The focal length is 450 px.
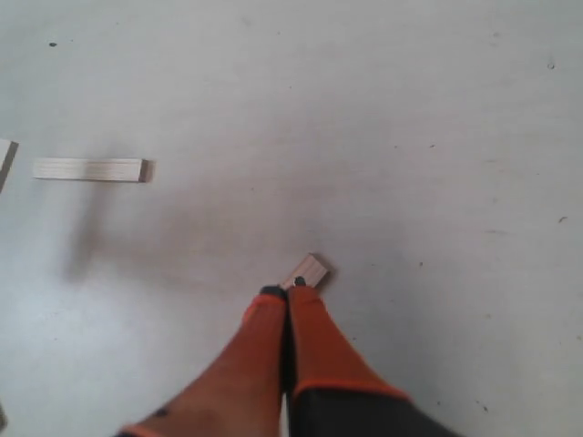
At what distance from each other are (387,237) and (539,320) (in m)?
0.091

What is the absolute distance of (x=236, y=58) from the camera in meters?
0.345

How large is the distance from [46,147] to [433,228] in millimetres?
329

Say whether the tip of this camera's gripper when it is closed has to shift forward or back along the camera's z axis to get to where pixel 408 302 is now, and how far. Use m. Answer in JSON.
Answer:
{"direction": "forward", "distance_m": 0.145}

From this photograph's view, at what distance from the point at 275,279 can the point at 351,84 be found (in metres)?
0.142

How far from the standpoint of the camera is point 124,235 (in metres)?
0.347

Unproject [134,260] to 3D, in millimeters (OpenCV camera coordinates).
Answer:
(-117, 46, 339)

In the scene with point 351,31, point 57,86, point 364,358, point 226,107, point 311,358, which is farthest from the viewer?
point 57,86

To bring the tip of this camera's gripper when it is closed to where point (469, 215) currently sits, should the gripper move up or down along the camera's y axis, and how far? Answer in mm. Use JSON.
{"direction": "up", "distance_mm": 23}

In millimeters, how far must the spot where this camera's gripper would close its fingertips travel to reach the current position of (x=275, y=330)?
29

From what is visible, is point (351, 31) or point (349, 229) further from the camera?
point (351, 31)

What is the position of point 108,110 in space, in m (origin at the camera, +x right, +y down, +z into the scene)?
(-0.152, -0.075, 0.380)

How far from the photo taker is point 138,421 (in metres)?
0.311

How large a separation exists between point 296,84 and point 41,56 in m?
0.262

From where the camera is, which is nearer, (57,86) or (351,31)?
(351,31)

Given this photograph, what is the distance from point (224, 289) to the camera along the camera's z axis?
0.309m

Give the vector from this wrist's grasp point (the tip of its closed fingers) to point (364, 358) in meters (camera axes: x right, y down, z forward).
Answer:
(0.045, 0.062, 0.147)

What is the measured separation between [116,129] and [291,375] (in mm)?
323

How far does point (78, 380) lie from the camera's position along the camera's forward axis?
13.19 inches

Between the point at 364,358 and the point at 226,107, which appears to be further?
the point at 226,107

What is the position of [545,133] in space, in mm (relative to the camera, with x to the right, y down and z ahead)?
(145, -38, 258)

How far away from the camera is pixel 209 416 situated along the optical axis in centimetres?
6.2

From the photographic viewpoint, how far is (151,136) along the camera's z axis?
35.8cm

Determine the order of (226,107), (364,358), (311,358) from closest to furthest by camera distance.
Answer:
(311,358)
(364,358)
(226,107)

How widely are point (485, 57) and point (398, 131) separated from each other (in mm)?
68

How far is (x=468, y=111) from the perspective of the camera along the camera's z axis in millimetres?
275

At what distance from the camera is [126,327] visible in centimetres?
32.9
